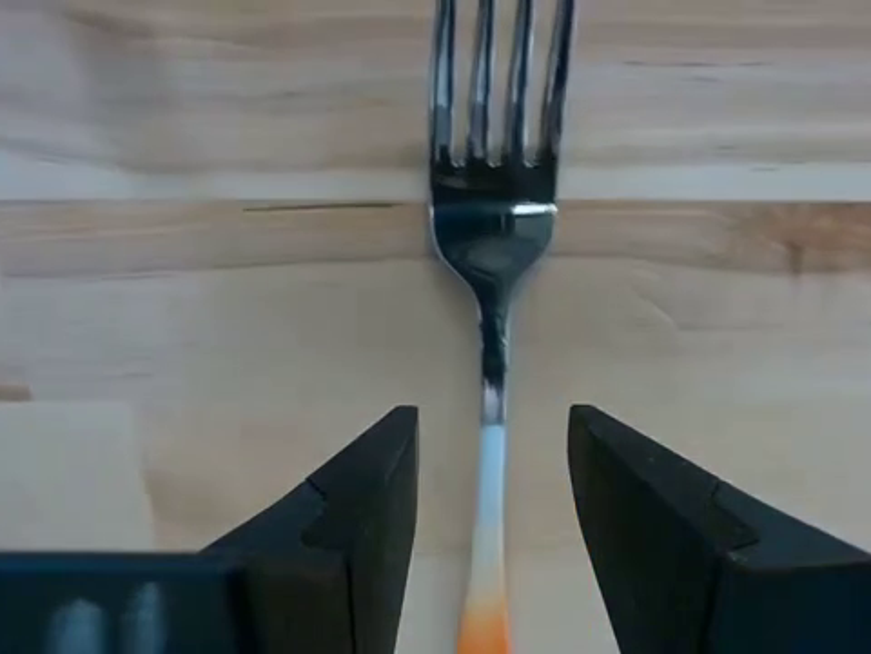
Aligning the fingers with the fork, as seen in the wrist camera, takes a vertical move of 1.6 inches up.
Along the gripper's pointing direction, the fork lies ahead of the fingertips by 1.0 inches.
